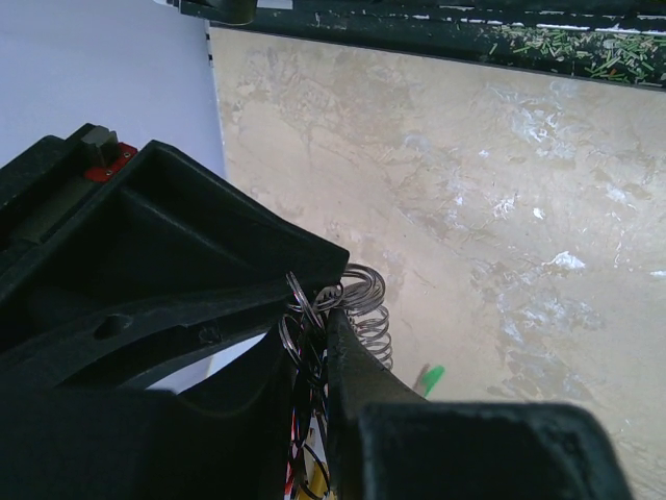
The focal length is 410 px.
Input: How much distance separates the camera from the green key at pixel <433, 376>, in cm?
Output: around 52.4 cm
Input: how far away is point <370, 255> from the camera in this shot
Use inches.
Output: around 20.7 in
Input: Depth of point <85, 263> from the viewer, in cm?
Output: around 11.2 cm
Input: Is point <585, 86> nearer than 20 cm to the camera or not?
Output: no
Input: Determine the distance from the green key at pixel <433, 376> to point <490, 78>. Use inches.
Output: around 14.1 in
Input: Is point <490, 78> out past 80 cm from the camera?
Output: no
